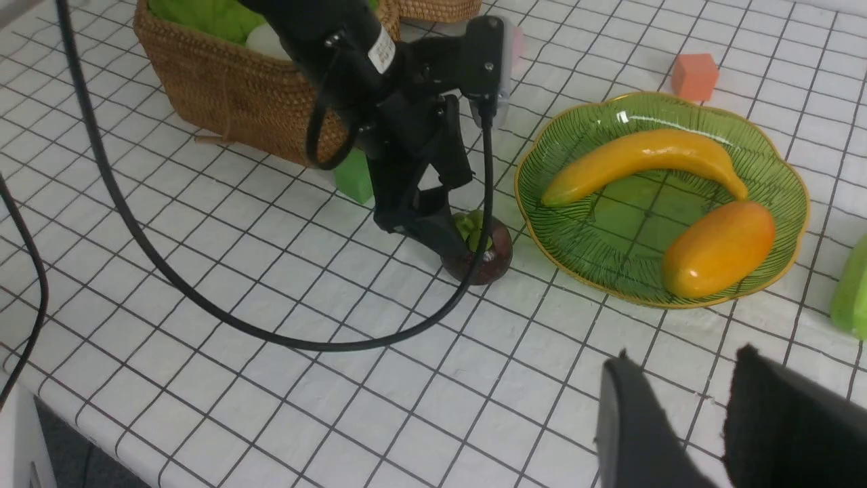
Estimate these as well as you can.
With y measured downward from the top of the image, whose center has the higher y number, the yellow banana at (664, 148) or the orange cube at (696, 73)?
the yellow banana
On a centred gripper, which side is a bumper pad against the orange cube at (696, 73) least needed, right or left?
left
